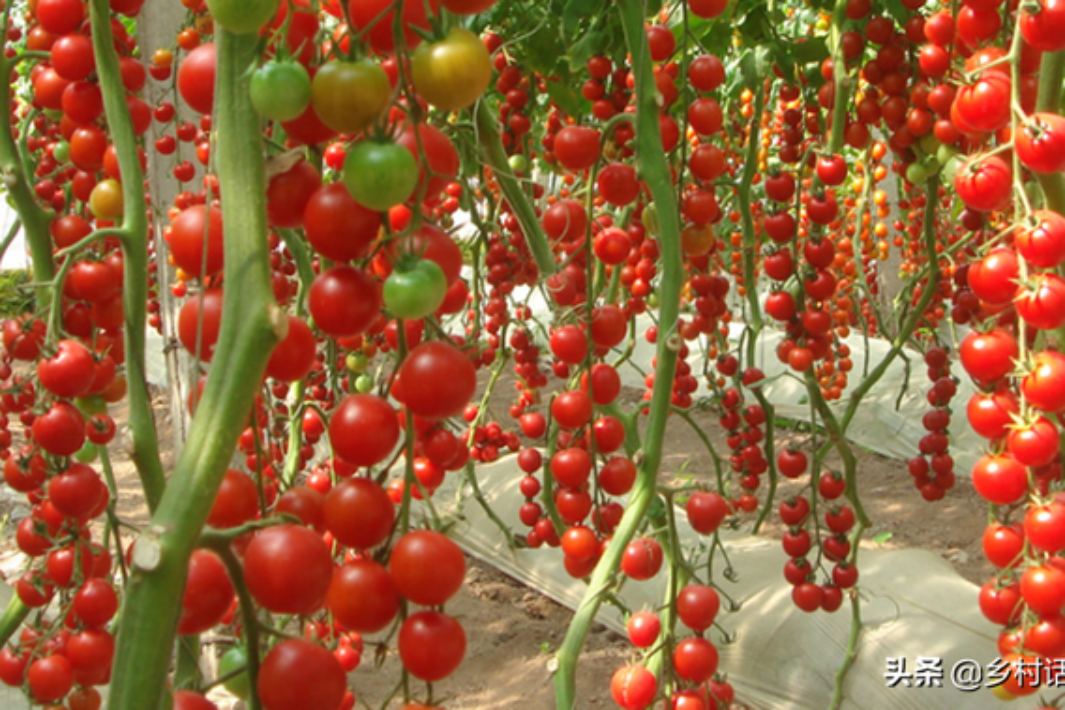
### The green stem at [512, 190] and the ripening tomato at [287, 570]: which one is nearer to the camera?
The ripening tomato

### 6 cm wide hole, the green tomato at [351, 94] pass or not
Yes

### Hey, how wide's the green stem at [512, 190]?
~1.1 cm

